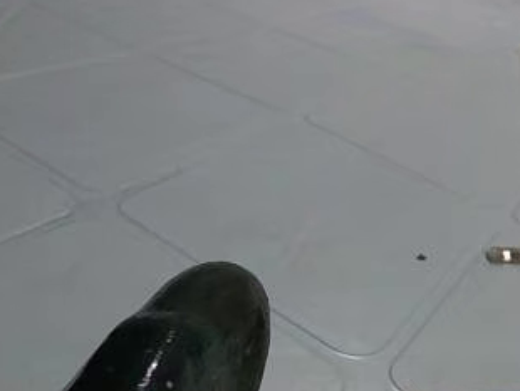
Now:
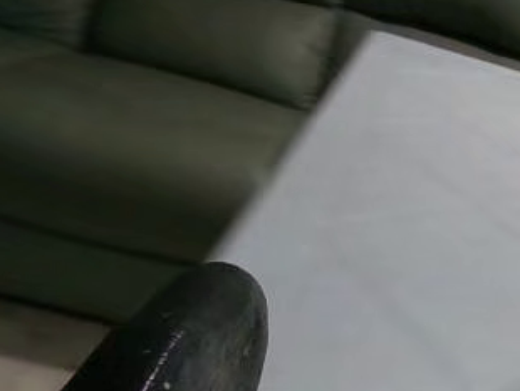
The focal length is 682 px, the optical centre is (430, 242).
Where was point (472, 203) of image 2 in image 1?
[141, 53]
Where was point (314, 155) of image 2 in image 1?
out of view
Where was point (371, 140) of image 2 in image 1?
[35, 13]
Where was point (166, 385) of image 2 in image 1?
on the gripper
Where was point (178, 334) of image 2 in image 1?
on the gripper
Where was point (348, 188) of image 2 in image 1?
out of view
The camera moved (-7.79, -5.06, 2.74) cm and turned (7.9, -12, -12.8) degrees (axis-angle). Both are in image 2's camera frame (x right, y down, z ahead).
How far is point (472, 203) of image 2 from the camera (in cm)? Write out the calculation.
Match in image 1: (141, 53)
Lens distortion: small
Without the rotation = (141, 53) rotated by (-7.9, 12, 12.8) degrees = (337, 120)
Disparity in x = 337 − 472 = -135 px
Pixels from centre = 337 − 430 = -93 px
Depth = (focal length × move right − pixels from centre × move ahead) / disparity = (682 × (-7.79) − (-93) × 2.74) / (-135) = (-5312.78 − (-254.82)) / (-135) = -5057.96 / (-135) = 37.5 cm
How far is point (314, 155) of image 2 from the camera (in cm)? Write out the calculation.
Match in image 1: out of view, so can't triangulate
Estimated depth ≈ 37.0 cm
